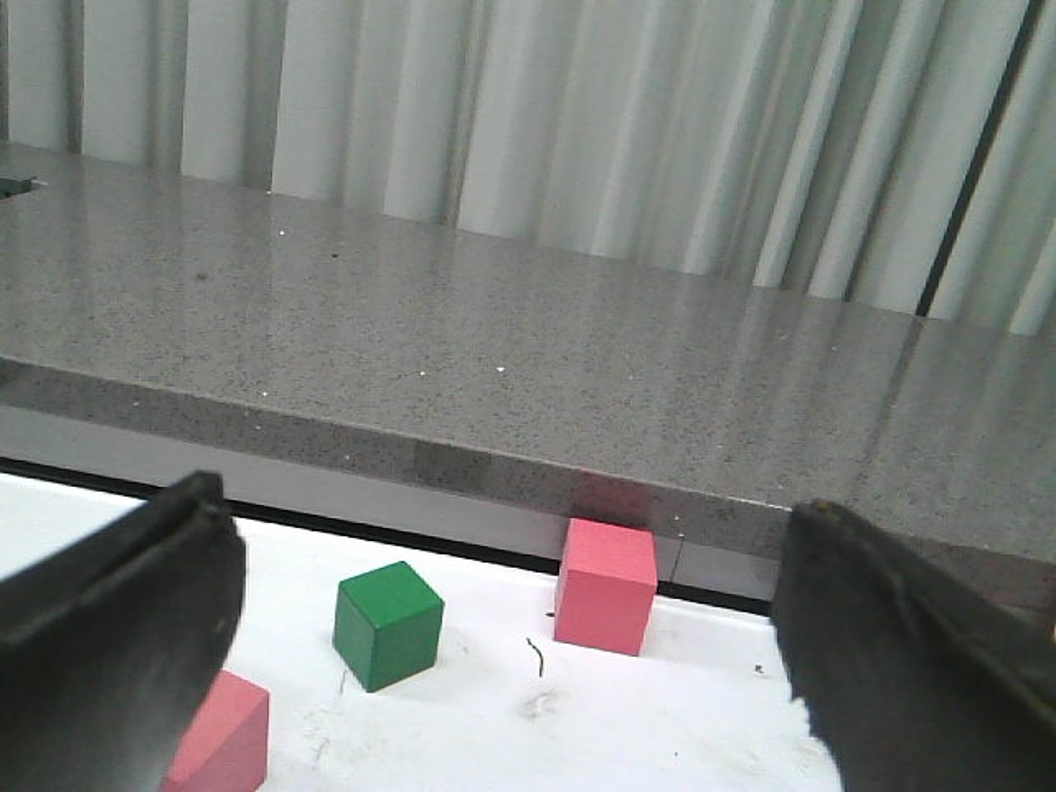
Edge to edge, the red cube located at (606, 584) spans 6 centimetres.
The distance from the camera to the red cube located at (606, 584) comes out to 53 centimetres.
